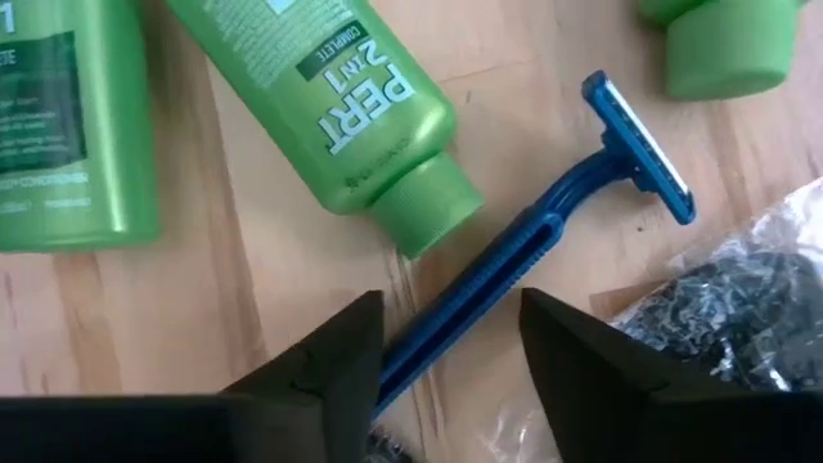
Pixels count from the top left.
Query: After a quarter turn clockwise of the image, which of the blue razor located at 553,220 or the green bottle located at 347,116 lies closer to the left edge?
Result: the blue razor
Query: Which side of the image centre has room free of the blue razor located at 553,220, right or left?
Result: left
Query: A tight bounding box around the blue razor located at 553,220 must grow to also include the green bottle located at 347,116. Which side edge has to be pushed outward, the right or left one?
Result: left
